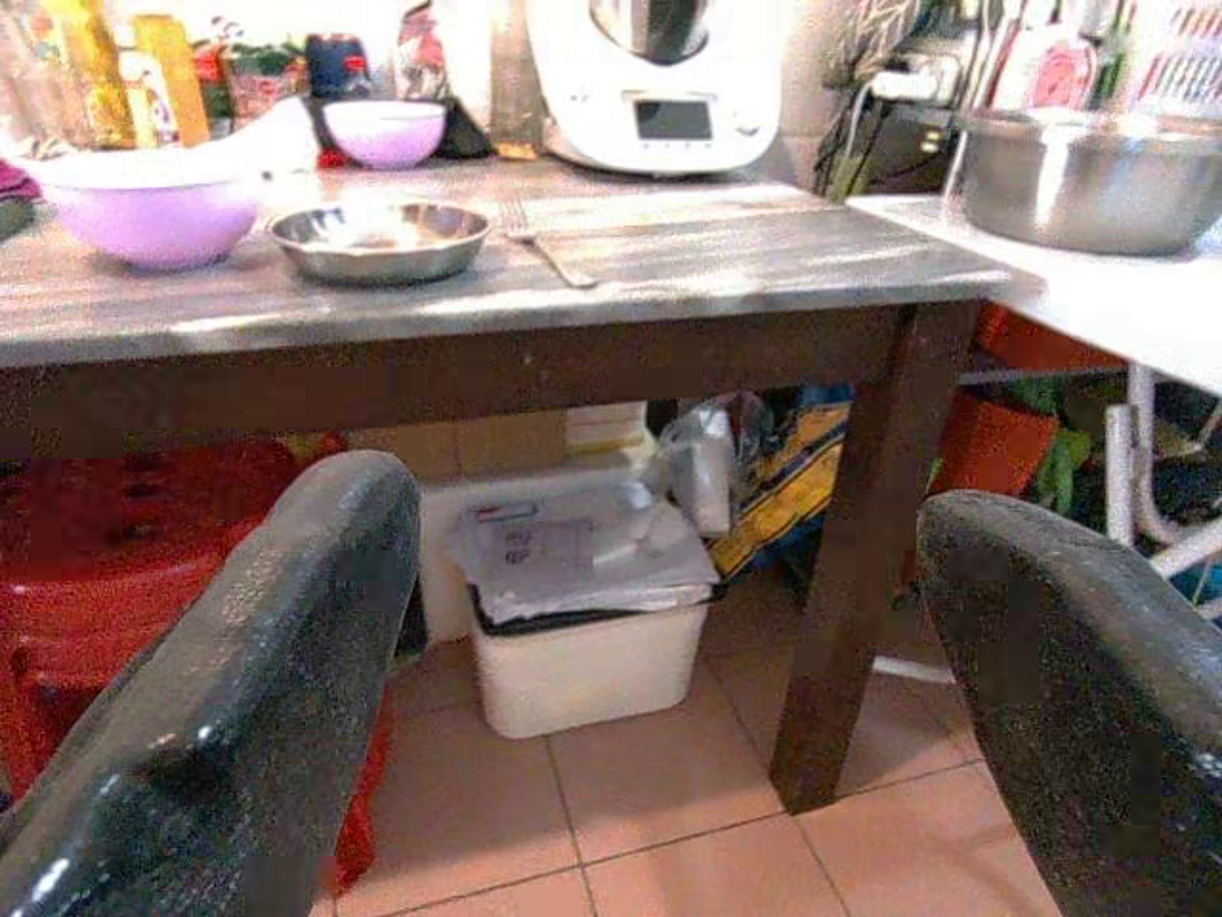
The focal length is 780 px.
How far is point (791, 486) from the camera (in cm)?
107.9
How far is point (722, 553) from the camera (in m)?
1.219
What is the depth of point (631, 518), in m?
1.104
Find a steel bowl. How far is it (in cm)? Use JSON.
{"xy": [396, 234], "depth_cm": 62.0}
